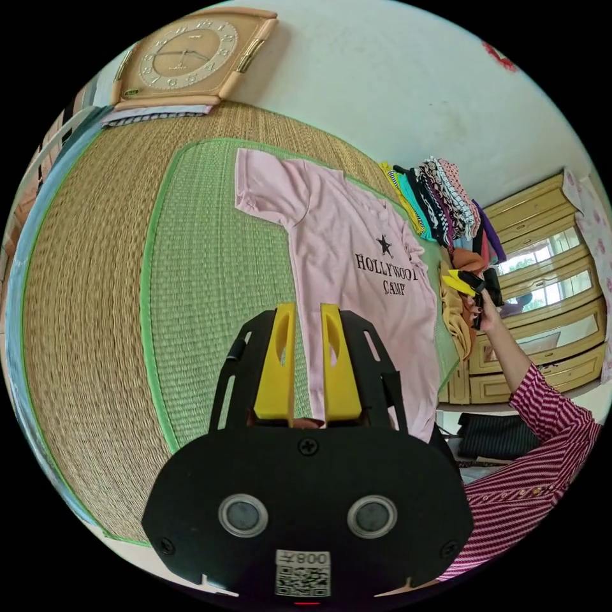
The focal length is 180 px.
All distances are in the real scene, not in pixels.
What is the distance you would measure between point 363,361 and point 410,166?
3.283 ft

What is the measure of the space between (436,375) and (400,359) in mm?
173

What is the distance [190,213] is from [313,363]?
0.271 meters

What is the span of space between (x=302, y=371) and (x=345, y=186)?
45.2cm

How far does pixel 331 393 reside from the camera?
0.069 meters

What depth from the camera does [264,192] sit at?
0.262 m

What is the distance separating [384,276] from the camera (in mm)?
385

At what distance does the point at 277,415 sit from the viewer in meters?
0.061

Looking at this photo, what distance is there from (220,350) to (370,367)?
6.67 inches

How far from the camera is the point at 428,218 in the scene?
1.856ft

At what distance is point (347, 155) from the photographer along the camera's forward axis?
0.471 m

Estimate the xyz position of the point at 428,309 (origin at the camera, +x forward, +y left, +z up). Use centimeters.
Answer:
(47.8, -36.4, 0.7)

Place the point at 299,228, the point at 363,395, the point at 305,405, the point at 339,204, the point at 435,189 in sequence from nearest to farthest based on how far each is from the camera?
the point at 363,395
the point at 305,405
the point at 299,228
the point at 339,204
the point at 435,189

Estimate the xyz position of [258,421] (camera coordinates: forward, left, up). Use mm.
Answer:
(61, 20, -43)

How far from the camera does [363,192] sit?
434 millimetres

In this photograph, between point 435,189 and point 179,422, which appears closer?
point 179,422

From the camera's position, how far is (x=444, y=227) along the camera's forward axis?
1.739 ft

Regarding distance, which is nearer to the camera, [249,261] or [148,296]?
[148,296]

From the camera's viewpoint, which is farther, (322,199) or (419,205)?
(419,205)

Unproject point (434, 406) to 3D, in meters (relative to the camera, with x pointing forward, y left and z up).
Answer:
(0.358, -0.323, -0.244)

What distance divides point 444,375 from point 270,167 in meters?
0.751

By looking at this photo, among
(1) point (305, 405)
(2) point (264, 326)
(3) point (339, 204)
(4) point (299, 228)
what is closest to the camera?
(2) point (264, 326)

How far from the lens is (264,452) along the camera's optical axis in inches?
1.76
